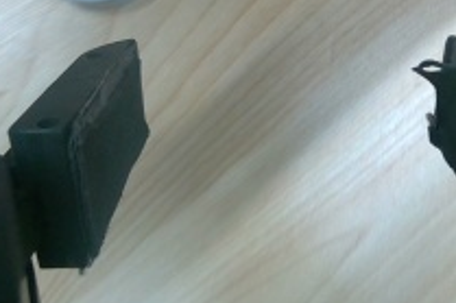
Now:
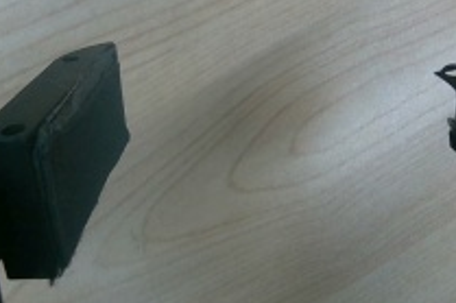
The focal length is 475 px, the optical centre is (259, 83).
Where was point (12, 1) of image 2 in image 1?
out of view
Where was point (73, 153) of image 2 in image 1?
on the gripper
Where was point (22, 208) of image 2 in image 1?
on the gripper
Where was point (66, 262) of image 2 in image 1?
on the gripper
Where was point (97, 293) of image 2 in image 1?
out of view
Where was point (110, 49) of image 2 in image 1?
on the gripper
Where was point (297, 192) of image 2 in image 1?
out of view
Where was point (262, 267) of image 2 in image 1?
out of view
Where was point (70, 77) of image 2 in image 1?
on the gripper
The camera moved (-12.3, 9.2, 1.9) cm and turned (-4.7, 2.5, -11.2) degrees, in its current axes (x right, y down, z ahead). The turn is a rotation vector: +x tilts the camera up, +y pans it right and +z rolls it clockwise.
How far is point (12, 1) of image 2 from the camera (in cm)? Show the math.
Match in image 1: out of view, so can't triangulate
Estimated depth ≈ 13.6 cm
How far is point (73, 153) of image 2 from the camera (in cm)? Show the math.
Match in image 1: it moves with the camera, so can't triangulate
Estimated depth ≈ 8.1 cm
